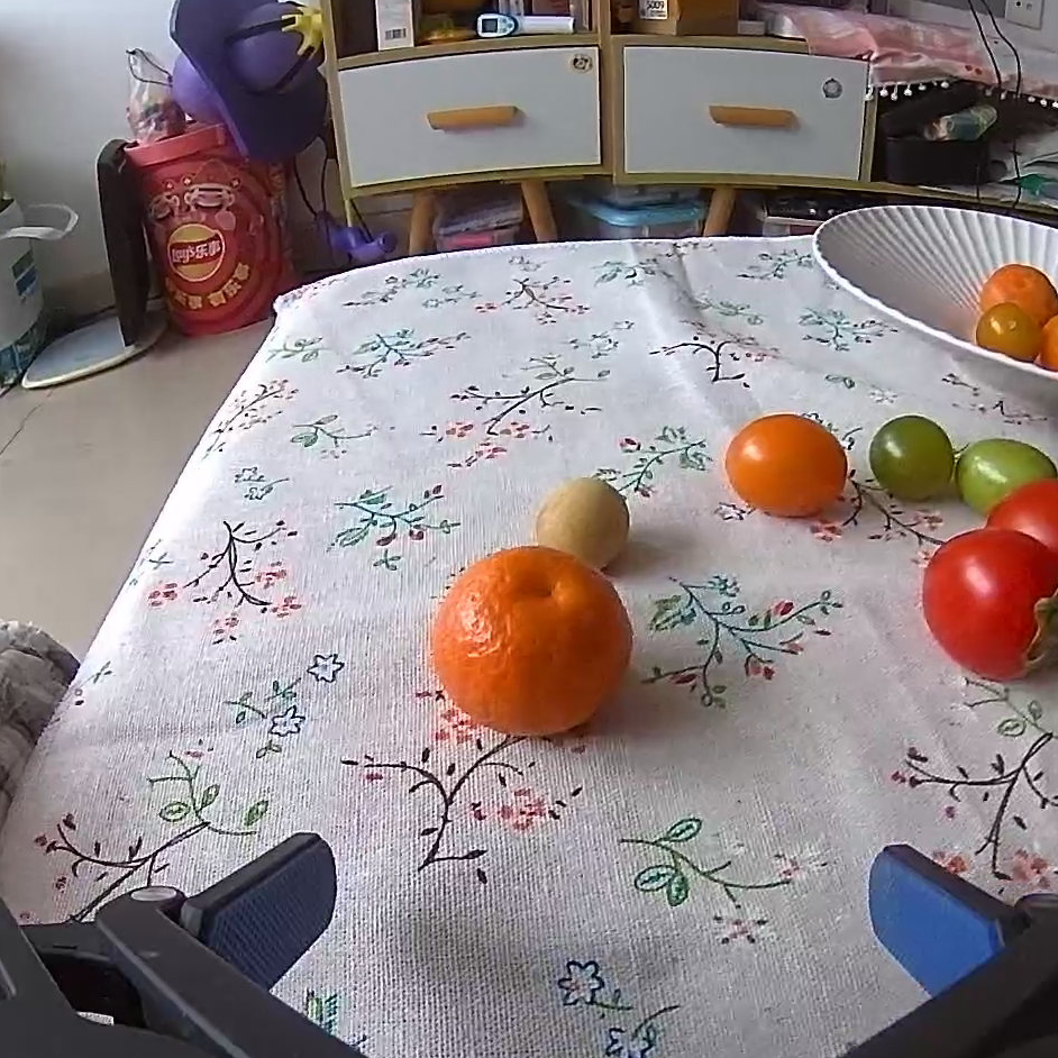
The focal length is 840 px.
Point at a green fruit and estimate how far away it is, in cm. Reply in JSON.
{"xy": [911, 450], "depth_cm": 24.0}
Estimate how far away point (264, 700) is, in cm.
19.7
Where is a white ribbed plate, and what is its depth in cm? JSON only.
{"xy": [918, 263], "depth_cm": 34.4}
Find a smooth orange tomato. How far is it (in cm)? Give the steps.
Location: (786, 465)
Opposite edges: (729, 446), (843, 484)
Apparent span = √((843 - 729)² + (484 - 446)²) = 120 px
Physical span ≈ 3.5 cm
Depth = focal length × physical span / apparent span = 840 × 3.5 / 120 = 24.5 cm
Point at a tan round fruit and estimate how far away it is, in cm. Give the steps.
Location: (581, 521)
Opposite edges: (544, 501), (628, 537)
Apparent span = √((628 - 544)² + (537 - 501)²) = 91 px
Physical span ≈ 2.4 cm
Depth = focal length × physical span / apparent span = 840 × 2.4 / 91 = 22.2 cm
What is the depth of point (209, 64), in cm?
86.1
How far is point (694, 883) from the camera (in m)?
0.160
